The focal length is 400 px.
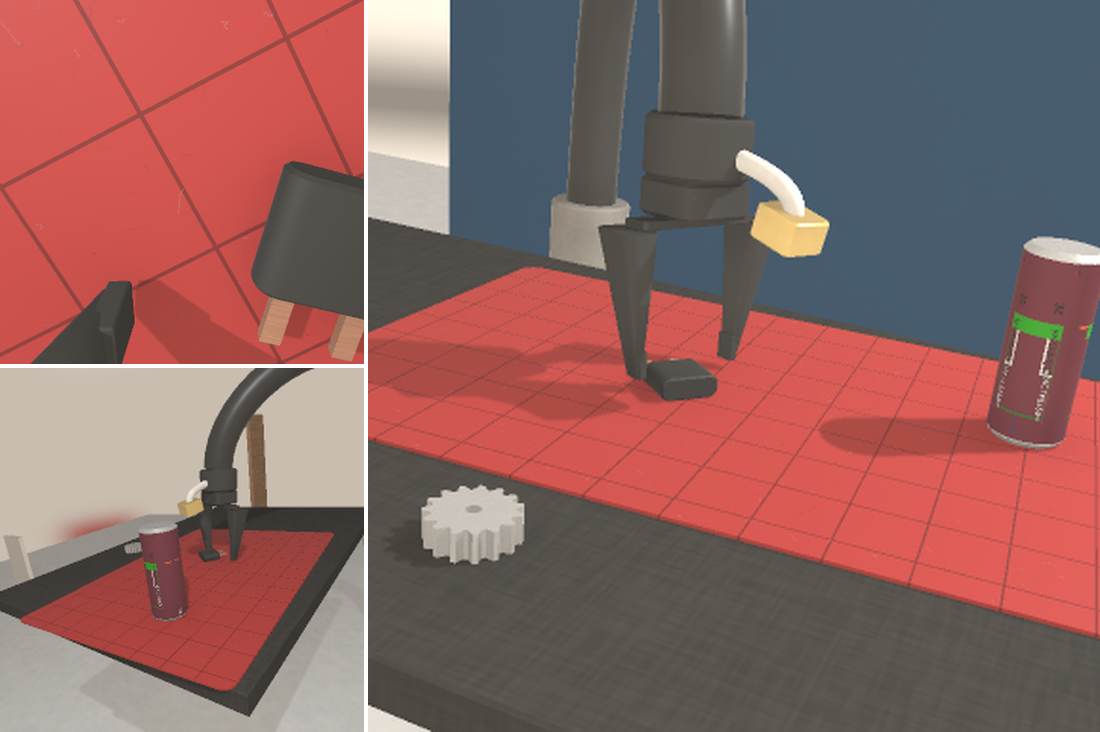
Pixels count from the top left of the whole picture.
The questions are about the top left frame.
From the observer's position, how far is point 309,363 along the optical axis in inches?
5.18

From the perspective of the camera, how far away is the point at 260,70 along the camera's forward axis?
0.347 feet

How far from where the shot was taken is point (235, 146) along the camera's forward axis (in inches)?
4.43

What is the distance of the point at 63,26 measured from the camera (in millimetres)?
107

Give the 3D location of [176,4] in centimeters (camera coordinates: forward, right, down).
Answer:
(10.2, -0.2, -4.7)

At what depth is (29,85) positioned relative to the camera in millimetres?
112

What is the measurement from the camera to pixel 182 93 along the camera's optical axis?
10.9 centimetres

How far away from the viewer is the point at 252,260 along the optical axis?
0.402 feet

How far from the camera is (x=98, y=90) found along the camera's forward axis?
111 mm
